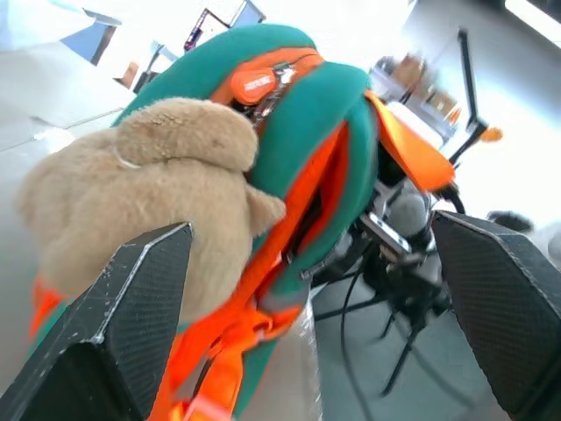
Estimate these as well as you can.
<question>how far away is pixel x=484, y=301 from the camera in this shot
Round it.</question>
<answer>around 8 cm</answer>
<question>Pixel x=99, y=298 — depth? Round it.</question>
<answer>around 6 cm</answer>
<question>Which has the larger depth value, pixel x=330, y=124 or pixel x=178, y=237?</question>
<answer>pixel x=330, y=124</answer>
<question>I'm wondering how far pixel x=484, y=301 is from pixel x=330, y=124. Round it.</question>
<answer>around 10 cm</answer>
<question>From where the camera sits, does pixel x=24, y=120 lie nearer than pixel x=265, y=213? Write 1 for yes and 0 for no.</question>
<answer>0</answer>
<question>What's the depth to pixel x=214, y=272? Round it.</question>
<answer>around 11 cm</answer>
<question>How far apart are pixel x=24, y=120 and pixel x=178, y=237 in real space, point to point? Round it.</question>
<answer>around 42 cm</answer>
